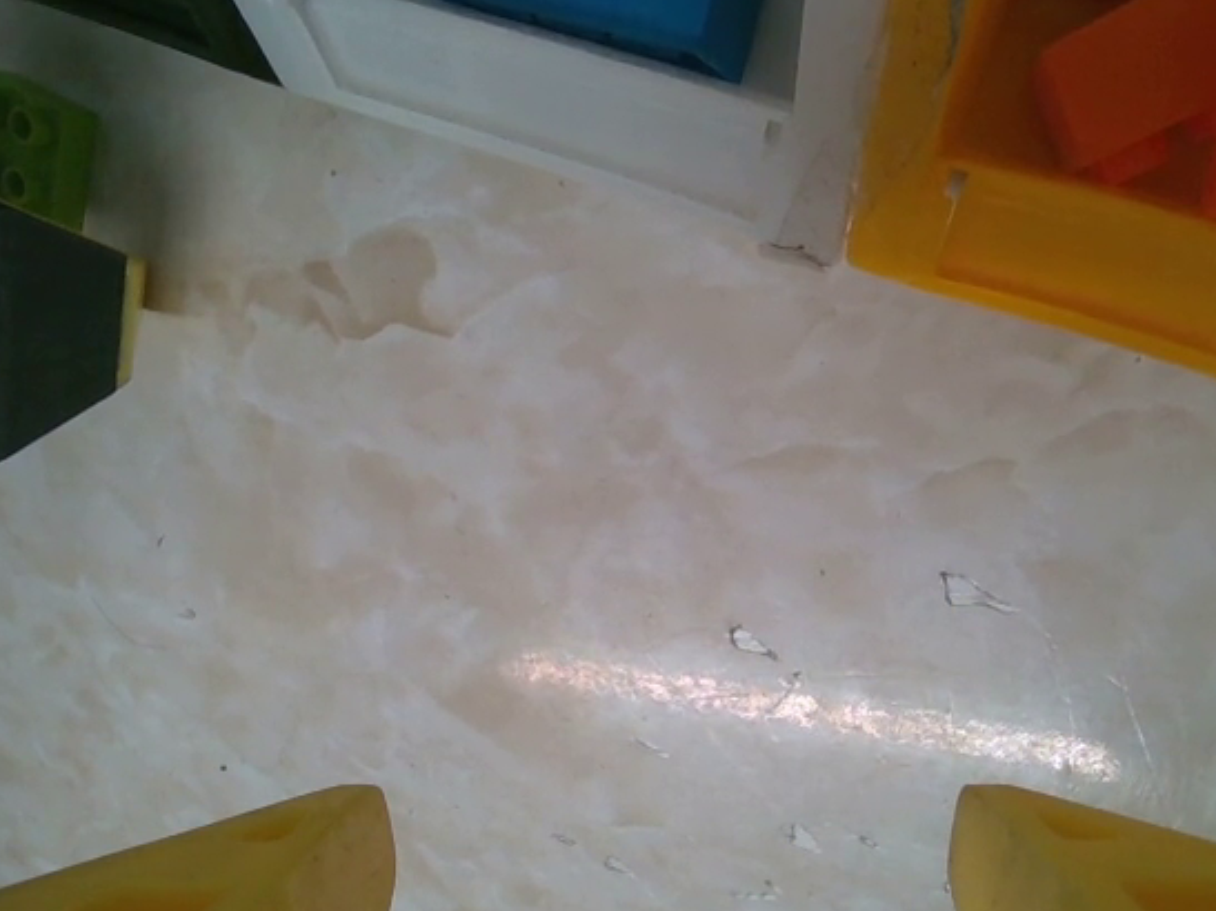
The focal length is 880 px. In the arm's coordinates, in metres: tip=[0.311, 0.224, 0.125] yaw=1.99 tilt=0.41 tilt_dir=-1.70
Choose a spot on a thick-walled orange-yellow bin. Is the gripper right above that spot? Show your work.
Thick-walled orange-yellow bin: pixel (1114, 256)
Going straight down, the gripper lands at: (845, 539)
Error right in the picture ≈ 0.044 m
Error up in the picture ≈ 0.060 m
Picture right, in the arm's axes = (cos(yaw), sin(yaw)) = (cos(1.99), sin(1.99)) = (-0.407, 0.913)
Picture up, in the arm's axes = (-sin(yaw), cos(yaw)) = (-0.913, -0.407)
Move = error right * picture right + error up * picture up = 0.044 * (-0.407, 0.913) + 0.060 * (-0.913, -0.407) = (-0.073, 0.016) m
Goal = tip + move = (0.311, 0.224) + (-0.073, 0.016) = (0.238, 0.240) m
Length of the move = sqrt((-0.073)^2 + 0.016^2) = 0.075 m
Lined up (within 0.02 m)? 0.075 >= 0.02, so no
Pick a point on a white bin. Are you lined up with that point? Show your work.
White bin: pixel (534, 114)
Going straight down, the gripper lands at: (845, 539)
Error right in the picture ≈ -0.053 m
Error up in the picture ≈ 0.087 m
Picture right, in the arm's axes = (cos(yaw), sin(yaw)) = (cos(1.99), sin(1.99)) = (-0.407, 0.913)
Picture up, in the arm's axes = (-sin(yaw), cos(yaw)) = (-0.913, -0.407)
Move = error right * picture right + error up * picture up = -0.053 * (-0.407, 0.913) + 0.087 * (-0.913, -0.407) = (-0.058, -0.084) m
Goal = tip + move = (0.311, 0.224) + (-0.058, -0.084) = (0.253, 0.140) m
Length of the move = sqrt((-0.058)^2 + (-0.084)^2) = 0.102 m
Lined up (within 0.02 m)? 0.102 >= 0.02, so no
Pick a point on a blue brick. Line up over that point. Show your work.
Blue brick: pixel (587, 3)
Going straight down, the gripper lands at: (845, 539)
Error right in the picture ≈ -0.043 m
Error up in the picture ≈ 0.105 m
Picture right, in the arm's axes = (cos(yaw), sin(yaw)) = (cos(1.99), sin(1.99)) = (-0.407, 0.913)
Picture up, in the arm's axes = (-sin(yaw), cos(yaw)) = (-0.913, -0.407)
Move = error right * picture right + error up * picture up = -0.043 * (-0.407, 0.913) + 0.105 * (-0.913, -0.407) = (-0.078, -0.082) m
Goal = tip + move = (0.311, 0.224) + (-0.078, -0.082) = (0.233, 0.142) m
Length of the move = sqrt((-0.078)^2 + (-0.082)^2) = 0.113 m
Already lined up (within 0.02 m)? 0.113 >= 0.02, so no
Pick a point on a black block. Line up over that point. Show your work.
Black block: pixel (34, 323)
Going straight down, the gripper lands at: (845, 539)
Error right in the picture ≈ -0.172 m
Error up in the picture ≈ 0.049 m
Picture right, in the arm's axes = (cos(yaw), sin(yaw)) = (cos(1.99), sin(1.99)) = (-0.407, 0.913)
Picture up, in the arm's axes = (-sin(yaw), cos(yaw)) = (-0.913, -0.407)
Move = error right * picture right + error up * picture up = -0.172 * (-0.407, 0.913) + 0.049 * (-0.913, -0.407) = (0.025, -0.177) m
Goal = tip + move = (0.311, 0.224) + (0.025, -0.177) = (0.336, 0.047) m
Length of the move = sqrt(0.025^2 + (-0.177)^2) = 0.179 m
Already lined up (within 0.02 m)? 0.179 >= 0.02, so no
